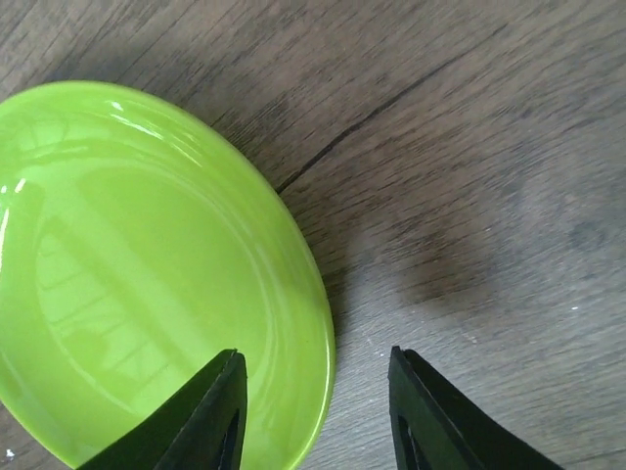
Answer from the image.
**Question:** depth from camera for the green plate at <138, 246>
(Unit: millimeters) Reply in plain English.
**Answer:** The green plate at <138, 246> appears at a camera distance of 127 mm.

